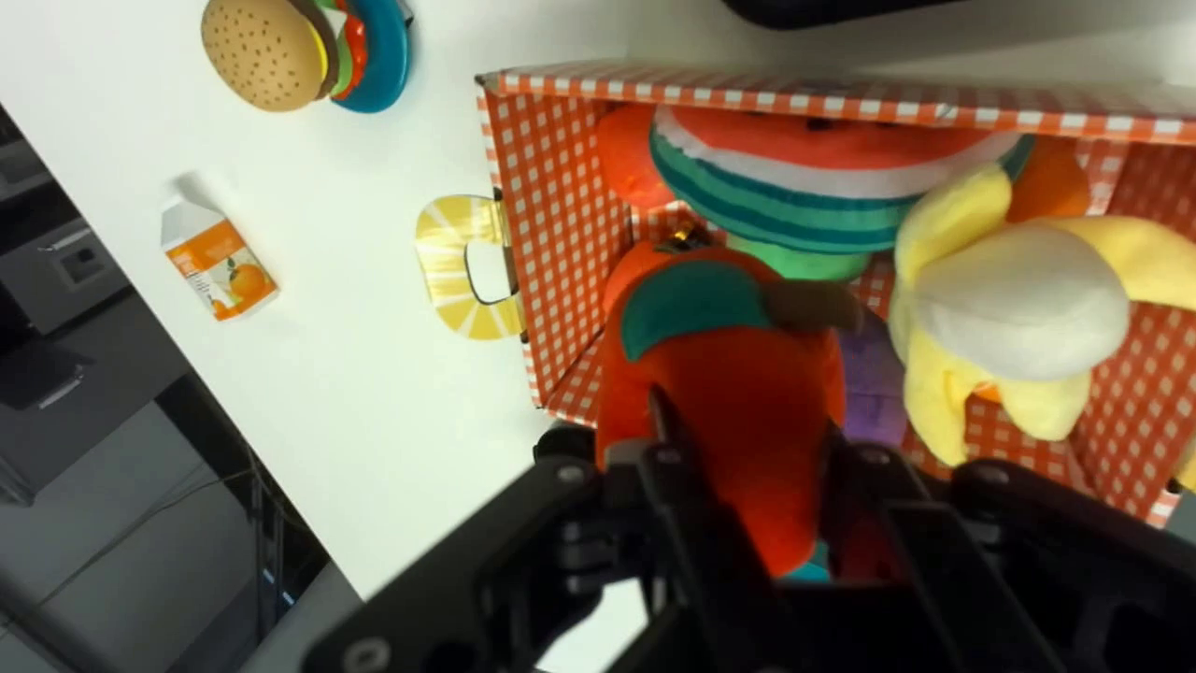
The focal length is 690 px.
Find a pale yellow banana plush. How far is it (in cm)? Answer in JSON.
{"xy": [1018, 298], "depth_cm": 19.8}
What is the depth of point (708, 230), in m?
0.35
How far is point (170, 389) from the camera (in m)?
2.80
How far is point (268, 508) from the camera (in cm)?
327.9
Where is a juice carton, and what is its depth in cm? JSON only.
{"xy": [220, 263], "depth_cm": 56.1}
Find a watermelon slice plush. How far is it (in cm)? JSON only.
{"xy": [842, 193], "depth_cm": 24.3}
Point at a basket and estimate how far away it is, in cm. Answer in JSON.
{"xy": [560, 187], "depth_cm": 32.4}
